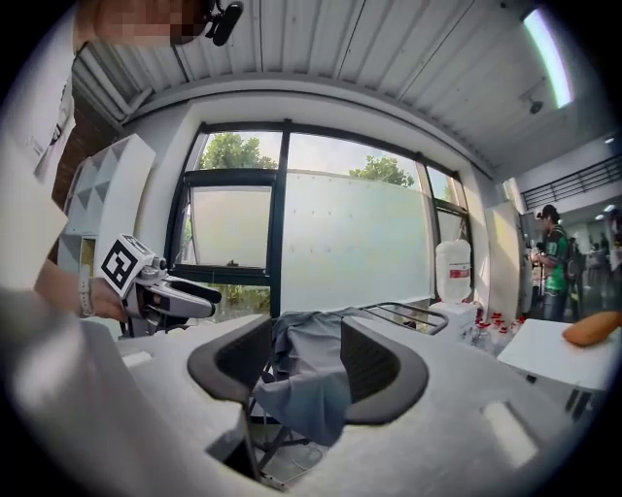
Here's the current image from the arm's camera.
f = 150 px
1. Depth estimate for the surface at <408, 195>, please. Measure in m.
1.40 meters
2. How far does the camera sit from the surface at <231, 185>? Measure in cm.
113 centimeters
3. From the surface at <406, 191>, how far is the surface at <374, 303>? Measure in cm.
126 centimeters
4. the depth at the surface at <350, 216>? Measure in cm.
126 centimeters
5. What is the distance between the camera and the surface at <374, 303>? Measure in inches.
47 inches
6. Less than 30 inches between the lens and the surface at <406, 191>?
nope
